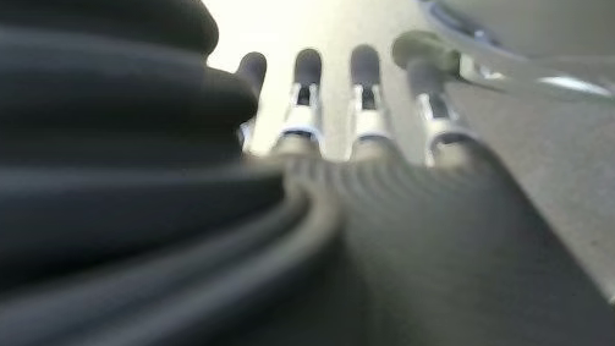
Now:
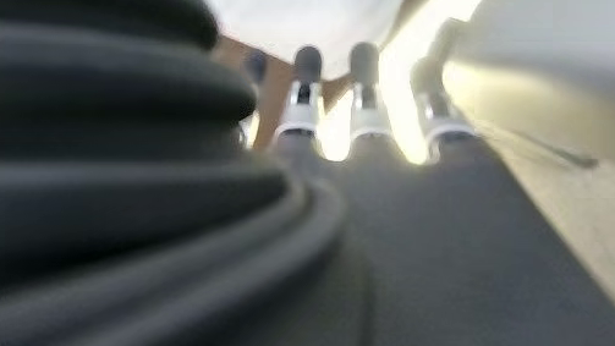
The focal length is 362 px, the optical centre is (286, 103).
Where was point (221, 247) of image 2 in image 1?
on the gripper
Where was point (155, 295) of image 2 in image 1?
on the gripper
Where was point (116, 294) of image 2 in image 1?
on the gripper
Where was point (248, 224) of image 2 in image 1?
on the gripper
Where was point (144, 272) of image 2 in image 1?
on the gripper
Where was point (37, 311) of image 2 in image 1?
on the gripper
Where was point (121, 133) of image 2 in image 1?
on the gripper
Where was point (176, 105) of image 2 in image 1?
on the gripper
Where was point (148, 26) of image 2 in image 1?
on the gripper
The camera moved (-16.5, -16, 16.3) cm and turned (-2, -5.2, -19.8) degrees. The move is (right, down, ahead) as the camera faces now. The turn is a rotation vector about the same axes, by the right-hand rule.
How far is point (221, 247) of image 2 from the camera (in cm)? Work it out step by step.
Same point in image 1: it moves with the camera, so can't triangulate
Estimated depth ≈ 5.5 cm
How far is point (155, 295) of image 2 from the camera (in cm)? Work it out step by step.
Same point in image 1: it moves with the camera, so can't triangulate
Estimated depth ≈ 4.7 cm
